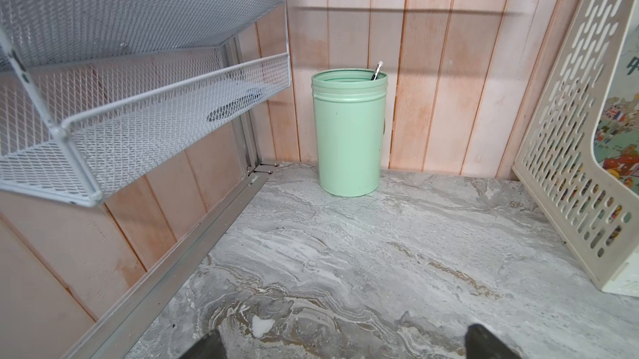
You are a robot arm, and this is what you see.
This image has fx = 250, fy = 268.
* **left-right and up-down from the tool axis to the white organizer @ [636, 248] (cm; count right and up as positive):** [25.8, -4.8]
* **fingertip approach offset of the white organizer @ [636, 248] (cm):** 11.2
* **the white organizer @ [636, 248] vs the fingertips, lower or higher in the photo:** higher
